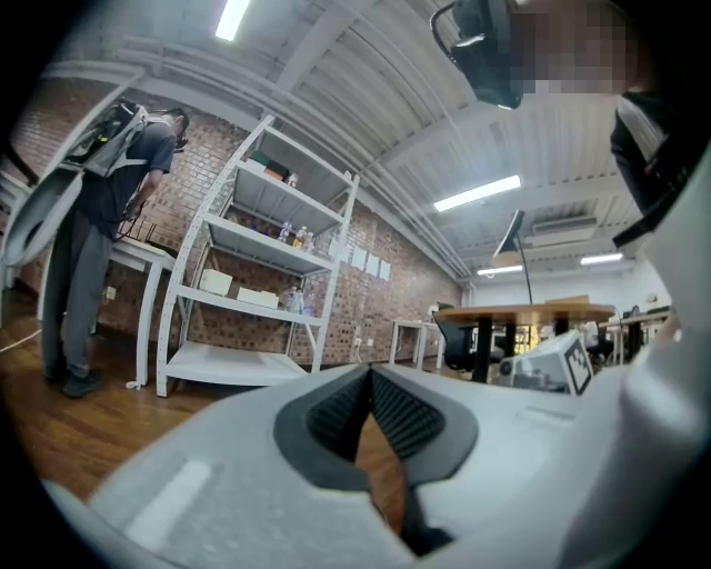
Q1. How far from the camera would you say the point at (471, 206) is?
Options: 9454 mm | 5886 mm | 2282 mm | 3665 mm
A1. 2282 mm

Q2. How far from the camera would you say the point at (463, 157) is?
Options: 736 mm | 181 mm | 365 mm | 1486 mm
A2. 1486 mm

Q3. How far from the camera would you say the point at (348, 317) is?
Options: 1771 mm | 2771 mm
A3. 1771 mm

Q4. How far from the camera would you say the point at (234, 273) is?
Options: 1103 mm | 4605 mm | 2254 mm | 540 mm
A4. 1103 mm

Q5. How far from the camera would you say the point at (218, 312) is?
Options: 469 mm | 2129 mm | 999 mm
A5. 999 mm

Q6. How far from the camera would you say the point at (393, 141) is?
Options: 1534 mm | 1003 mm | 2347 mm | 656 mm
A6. 1534 mm

